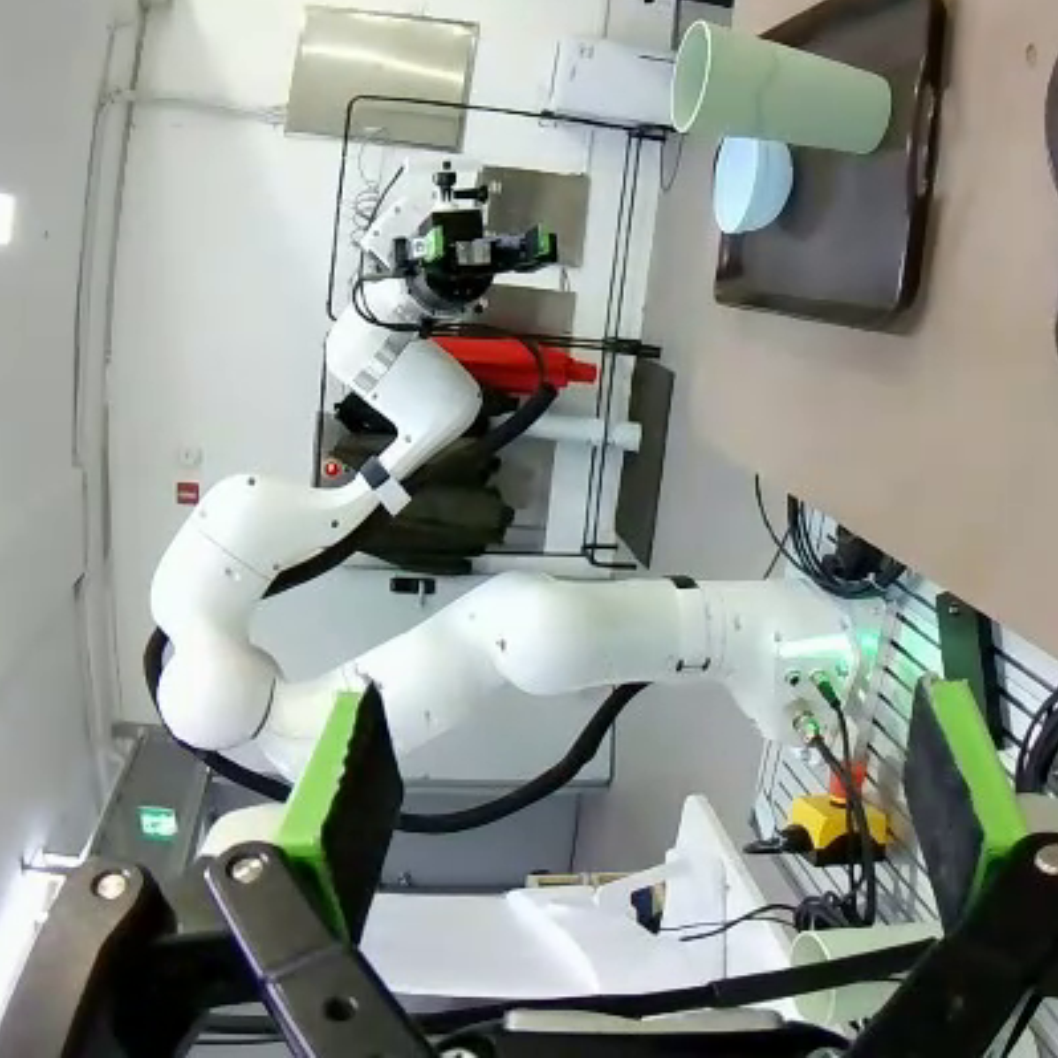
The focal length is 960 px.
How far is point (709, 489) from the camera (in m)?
3.547
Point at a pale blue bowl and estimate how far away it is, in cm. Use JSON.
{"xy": [757, 168], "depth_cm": 83.8}
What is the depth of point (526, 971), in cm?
90.7
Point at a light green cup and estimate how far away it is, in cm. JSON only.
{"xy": [757, 88], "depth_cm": 66.5}
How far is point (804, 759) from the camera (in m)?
1.031
